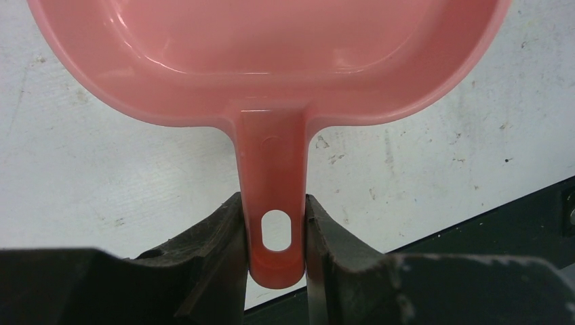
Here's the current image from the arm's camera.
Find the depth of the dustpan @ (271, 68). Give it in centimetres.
11.5 centimetres

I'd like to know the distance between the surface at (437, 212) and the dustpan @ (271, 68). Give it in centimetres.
28.7 centimetres

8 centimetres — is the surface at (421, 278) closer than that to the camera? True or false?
true

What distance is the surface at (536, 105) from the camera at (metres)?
0.312 metres

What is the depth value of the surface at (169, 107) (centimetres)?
10.2 centimetres

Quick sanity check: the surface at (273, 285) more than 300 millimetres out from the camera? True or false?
false

